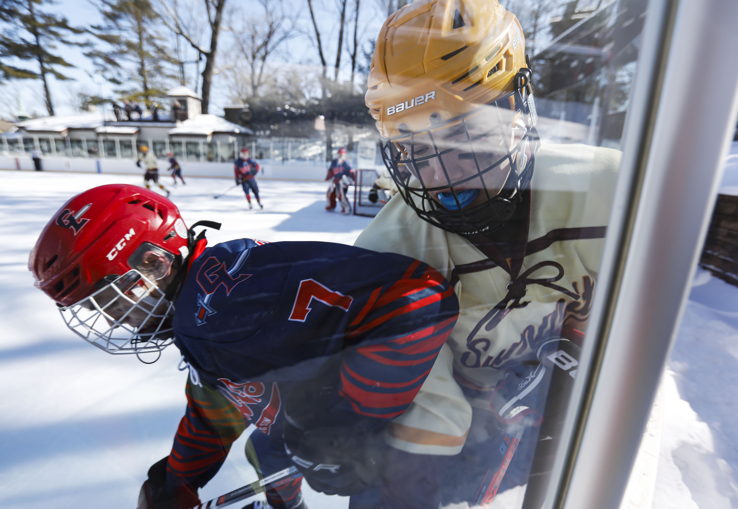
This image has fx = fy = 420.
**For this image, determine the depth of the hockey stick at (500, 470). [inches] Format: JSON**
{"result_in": 26}

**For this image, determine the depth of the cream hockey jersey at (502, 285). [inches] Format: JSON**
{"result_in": 25}

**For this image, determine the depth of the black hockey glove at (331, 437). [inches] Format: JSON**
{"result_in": 25}

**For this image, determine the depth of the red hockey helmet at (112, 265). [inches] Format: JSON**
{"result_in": 30}

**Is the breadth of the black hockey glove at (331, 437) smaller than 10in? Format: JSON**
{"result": true}

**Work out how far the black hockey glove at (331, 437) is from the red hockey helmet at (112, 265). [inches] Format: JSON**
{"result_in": 20}

